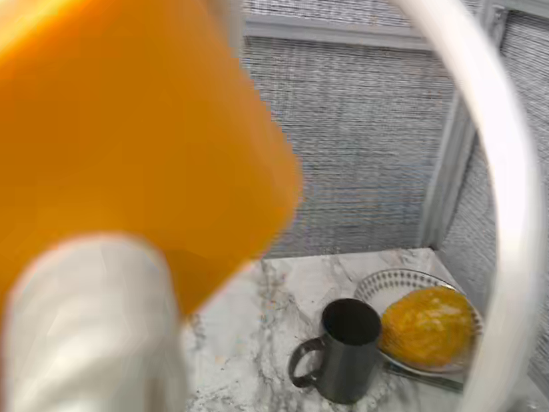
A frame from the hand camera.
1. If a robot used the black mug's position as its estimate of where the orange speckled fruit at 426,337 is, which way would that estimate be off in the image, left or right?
left
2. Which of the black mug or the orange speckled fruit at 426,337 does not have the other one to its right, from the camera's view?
the orange speckled fruit
